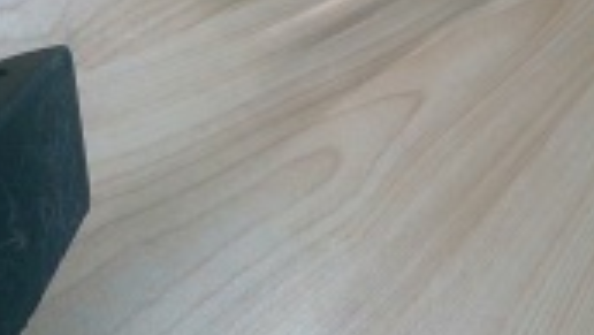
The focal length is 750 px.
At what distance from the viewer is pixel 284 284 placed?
176 mm

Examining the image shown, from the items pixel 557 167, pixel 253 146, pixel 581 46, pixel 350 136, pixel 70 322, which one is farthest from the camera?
pixel 581 46

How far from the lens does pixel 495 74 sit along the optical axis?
0.27 meters

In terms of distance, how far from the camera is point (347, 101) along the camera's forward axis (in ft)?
0.71

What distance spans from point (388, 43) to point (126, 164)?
10.9 cm

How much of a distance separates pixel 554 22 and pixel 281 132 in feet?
0.60

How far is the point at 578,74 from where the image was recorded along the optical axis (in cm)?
31.9

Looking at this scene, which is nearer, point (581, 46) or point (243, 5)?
point (243, 5)

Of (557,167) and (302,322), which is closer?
(302,322)

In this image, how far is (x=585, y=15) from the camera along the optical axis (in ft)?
1.15

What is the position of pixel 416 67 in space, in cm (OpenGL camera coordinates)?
(3.9, 3.3, -24.3)

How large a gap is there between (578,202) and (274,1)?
140mm

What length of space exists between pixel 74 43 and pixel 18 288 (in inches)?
3.47

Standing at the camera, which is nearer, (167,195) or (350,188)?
(167,195)

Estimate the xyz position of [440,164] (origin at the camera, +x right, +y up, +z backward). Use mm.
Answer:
(44, 1, -231)

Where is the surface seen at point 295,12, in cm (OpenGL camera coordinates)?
(0.0, 4.5, -21.6)

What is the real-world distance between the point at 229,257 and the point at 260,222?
0.043 ft

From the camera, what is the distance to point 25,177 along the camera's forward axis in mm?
89

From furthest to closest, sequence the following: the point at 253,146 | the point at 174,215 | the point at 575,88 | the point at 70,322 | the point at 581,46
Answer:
the point at 581,46 → the point at 575,88 → the point at 253,146 → the point at 174,215 → the point at 70,322

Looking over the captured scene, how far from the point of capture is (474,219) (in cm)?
23.0

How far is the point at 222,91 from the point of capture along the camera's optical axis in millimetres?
187

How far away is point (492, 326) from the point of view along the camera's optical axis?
0.710ft

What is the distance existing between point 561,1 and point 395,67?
14.3 cm
